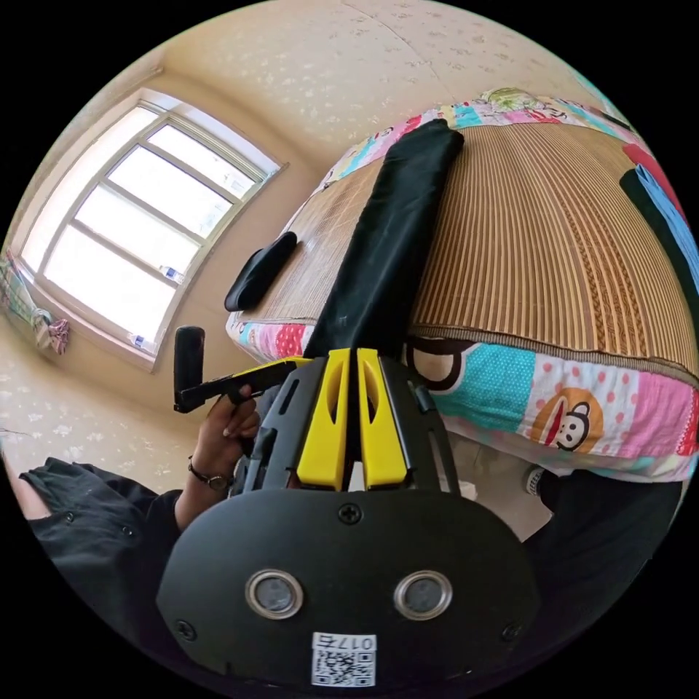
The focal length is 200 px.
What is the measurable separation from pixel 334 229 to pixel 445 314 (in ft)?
1.64

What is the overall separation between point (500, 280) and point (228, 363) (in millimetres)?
1596

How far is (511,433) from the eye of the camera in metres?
0.16

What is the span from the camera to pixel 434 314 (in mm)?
216

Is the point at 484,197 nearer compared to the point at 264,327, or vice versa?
the point at 484,197

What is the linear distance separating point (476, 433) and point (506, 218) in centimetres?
28.7

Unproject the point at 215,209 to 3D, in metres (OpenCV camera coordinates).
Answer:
(-1.092, -1.220, 1.192)

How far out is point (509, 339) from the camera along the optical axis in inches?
5.98

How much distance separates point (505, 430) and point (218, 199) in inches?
83.64

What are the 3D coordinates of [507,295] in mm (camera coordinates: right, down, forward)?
(161, -63, 165)

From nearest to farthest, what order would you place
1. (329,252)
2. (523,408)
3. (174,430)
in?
(523,408) → (329,252) → (174,430)

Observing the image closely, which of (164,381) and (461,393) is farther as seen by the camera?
(164,381)

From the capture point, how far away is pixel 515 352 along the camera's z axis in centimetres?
14.7

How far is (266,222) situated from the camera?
1330 millimetres

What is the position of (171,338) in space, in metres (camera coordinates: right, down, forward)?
(-1.210, -0.134, 1.082)

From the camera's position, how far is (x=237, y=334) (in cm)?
73.3

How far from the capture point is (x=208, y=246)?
1167 mm

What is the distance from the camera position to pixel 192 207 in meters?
1.06

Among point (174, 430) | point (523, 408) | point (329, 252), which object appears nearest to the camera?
point (523, 408)

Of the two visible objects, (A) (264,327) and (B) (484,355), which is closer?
(B) (484,355)

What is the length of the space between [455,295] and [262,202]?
1770 millimetres

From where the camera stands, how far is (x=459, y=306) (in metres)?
0.20

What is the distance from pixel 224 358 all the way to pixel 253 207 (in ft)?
3.90
